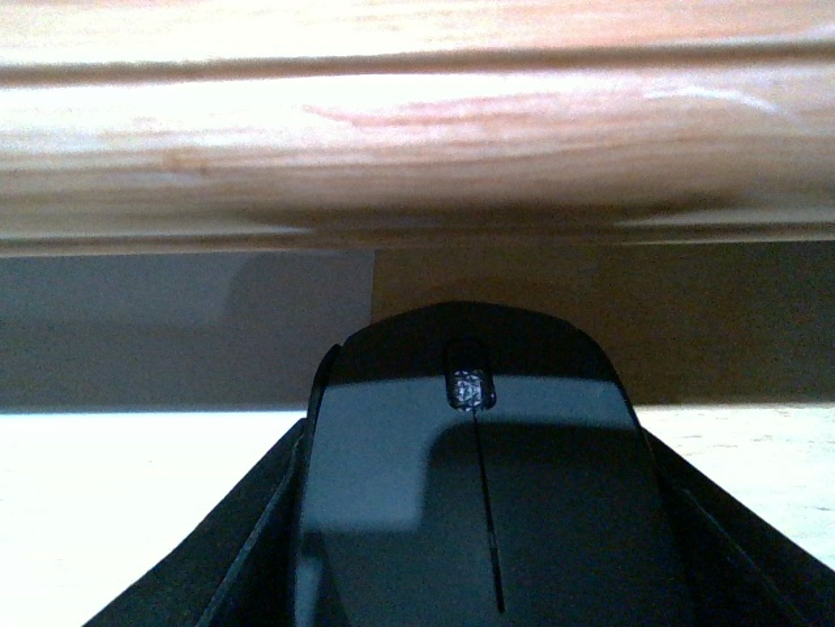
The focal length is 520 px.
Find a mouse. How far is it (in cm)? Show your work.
Location: (479, 480)
Edges: (302, 464), (652, 464)
Span in the image = 652 − 302 = 350 px
Physical span ≈ 5.5 cm
Distance = focal length × physical span ÷ span in the image = 520 × 5.5 ÷ 350 = 8.2 cm
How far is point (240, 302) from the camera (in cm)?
12.0
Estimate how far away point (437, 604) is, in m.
0.067
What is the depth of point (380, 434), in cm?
8.2
